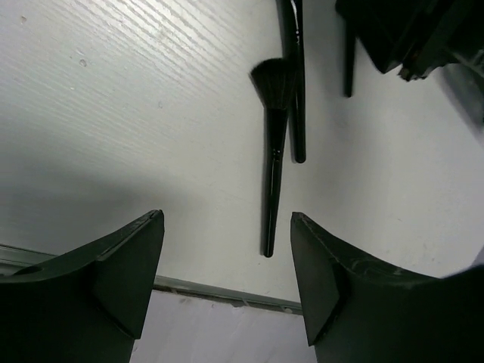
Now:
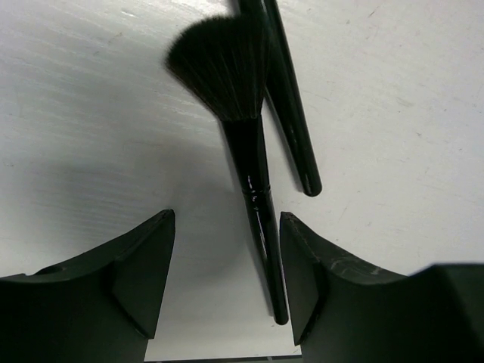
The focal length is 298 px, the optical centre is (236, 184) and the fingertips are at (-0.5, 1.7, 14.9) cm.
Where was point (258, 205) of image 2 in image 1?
[275, 158]
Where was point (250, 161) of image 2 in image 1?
[277, 132]
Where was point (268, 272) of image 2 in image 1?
[268, 207]
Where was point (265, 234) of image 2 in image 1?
[274, 178]
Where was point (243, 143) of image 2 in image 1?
[277, 122]
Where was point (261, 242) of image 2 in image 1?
[271, 182]
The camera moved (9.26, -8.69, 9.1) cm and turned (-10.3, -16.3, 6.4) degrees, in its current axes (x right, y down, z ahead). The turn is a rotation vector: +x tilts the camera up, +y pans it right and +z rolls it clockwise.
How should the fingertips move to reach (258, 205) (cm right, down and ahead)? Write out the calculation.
Same point in image 1: (275, 158)
Lens distortion: small
Without the rotation = (275, 158) rotated by (10.3, 16.3, -6.4) degrees = (363, 88)
Parallax in y = 88 - 205 = -117 px
Pixels from centre = 88 - 184 = -96 px
Depth = (focal length * move down - pixels from centre * move ahead) / parallax = (298 * (-8.69) - (-96) * 9.1) / (-117) = (-2589.62 - (-873.6)) / (-117) = -1716.02 / (-117) = 14.7 cm
Right of the camera = (x - centre x) * depth / focal length = (258 - 236) * 14.7 / 298 = 1.1 cm
Down from the camera = (y - centre y) * depth / focal length = (205 - 184) * 14.7 / 298 = 1.0 cm
Offset = (right, down, depth) - fingertips = (1.1, 1.0, 14.7) - (-0.5, 1.7, 14.9) = (1.6, -0.7, -0.2) cm
Between the fingers? yes
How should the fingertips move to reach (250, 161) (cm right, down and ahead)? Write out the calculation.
Same point in image 1: (277, 132)
Lens distortion: small
Without the rotation = (277, 132) rotated by (10.3, 16.3, -6.4) degrees = (364, 57)
Parallax in x = 364 - 250 = 114 px
Pixels from centre = 364 - 236 = 128 px
Depth = (focal length * move right - pixels from centre * move ahead) / parallax = (298 * 9.26 - 128 * 9.1) / 114 = (2759.48 - 1164.8) / 114 = 1594.68 / 114 = 14.0 cm
Right of the camera = (x - centre x) * depth / focal length = (250 - 236) * 14.0 / 298 = 0.7 cm
Down from the camera = (y - centre y) * depth / focal length = (161 - 184) * 14.0 / 298 = -1.1 cm
Offset = (right, down, depth) - fingertips = (0.7, -1.1, 14.0) - (-0.5, 1.7, 14.9) = (1.2, -2.8, -0.9) cm
Between the fingers? no
